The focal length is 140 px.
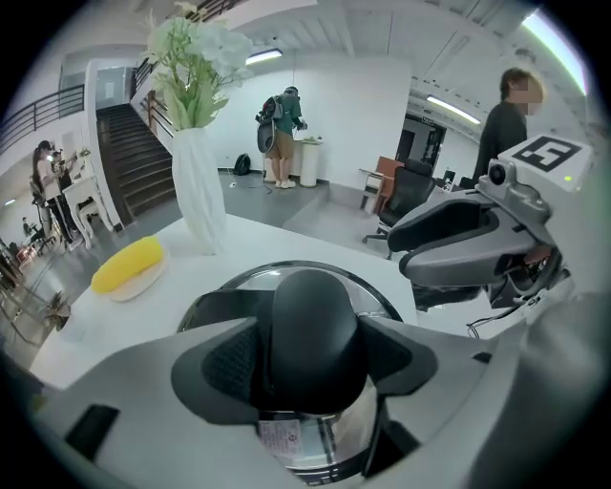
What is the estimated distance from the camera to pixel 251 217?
1.47 meters

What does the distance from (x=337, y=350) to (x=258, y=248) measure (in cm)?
23.9

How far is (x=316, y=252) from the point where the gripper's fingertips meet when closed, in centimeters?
18.4

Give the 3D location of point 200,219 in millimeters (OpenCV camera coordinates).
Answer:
(-168, -43, 192)

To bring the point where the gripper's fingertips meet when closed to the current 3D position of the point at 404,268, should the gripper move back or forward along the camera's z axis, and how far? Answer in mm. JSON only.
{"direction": "back", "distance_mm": 20}

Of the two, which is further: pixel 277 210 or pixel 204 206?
pixel 277 210

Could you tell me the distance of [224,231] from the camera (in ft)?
0.80

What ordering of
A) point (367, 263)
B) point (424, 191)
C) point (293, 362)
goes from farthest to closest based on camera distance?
point (424, 191)
point (367, 263)
point (293, 362)

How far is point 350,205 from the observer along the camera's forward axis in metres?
2.46

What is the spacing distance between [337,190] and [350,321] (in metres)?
2.68

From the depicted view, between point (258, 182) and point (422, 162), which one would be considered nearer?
point (422, 162)

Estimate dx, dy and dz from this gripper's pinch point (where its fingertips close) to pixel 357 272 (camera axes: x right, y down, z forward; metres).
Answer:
(0.083, -0.006, 0.145)

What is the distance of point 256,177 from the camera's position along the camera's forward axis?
2.71 meters

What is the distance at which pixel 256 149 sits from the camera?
2652 millimetres

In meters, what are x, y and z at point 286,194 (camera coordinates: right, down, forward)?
(-0.311, -0.780, 2.051)

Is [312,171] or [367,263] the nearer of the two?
[367,263]

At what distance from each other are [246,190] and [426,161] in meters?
5.35

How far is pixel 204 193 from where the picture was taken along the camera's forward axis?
177 mm

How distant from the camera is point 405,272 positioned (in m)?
0.09

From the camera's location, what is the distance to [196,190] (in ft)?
0.55

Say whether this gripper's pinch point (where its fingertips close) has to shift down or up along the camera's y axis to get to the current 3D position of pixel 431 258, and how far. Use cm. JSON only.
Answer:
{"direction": "up", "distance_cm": 4.6}

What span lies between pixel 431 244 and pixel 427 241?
4.4cm

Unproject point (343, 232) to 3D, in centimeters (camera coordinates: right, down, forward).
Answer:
(45.0, -18.4, 180.2)

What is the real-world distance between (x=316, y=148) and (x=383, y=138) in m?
1.13

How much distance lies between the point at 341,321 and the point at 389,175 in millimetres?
2593

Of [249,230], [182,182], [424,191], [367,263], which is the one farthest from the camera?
[424,191]

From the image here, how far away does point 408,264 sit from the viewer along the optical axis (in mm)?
87
